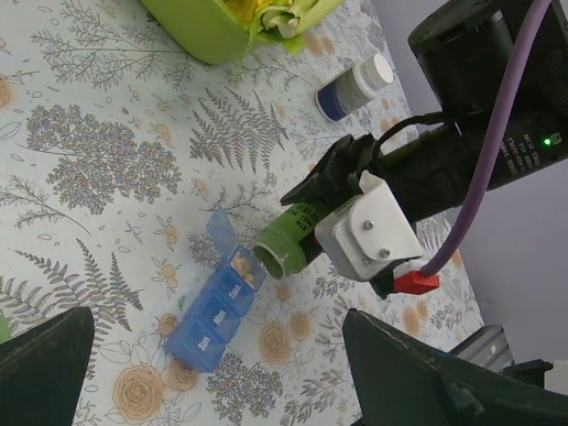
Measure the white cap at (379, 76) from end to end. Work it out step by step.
Real size ≈ 3.7 cm
Endpoints: (369, 60), (386, 86)
Apparent size = √((386 − 369)² + (86 − 60)²) = 31 px
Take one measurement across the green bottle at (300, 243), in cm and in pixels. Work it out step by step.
Real size ≈ 4.6 cm
Endpoints: (278, 217), (314, 259)
Apparent size = √((314 − 278)² + (259 − 217)²) = 55 px
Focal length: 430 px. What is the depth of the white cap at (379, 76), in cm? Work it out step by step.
Distance from the camera = focal length × real size / apparent size = 430 × 3.7 / 31 = 51.3 cm
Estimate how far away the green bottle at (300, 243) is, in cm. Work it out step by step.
Distance from the camera = focal length × real size / apparent size = 430 × 4.6 / 55 = 36.0 cm
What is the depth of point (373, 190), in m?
0.246
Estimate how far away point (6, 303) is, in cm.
27.1
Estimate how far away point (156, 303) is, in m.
0.339
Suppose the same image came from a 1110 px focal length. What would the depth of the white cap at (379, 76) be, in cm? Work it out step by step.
Distance from the camera = focal length × real size / apparent size = 1110 × 3.7 / 31 = 132.5 cm
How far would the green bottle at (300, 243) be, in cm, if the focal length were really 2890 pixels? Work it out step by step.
Distance from the camera = focal length × real size / apparent size = 2890 × 4.6 / 55 = 241.7 cm
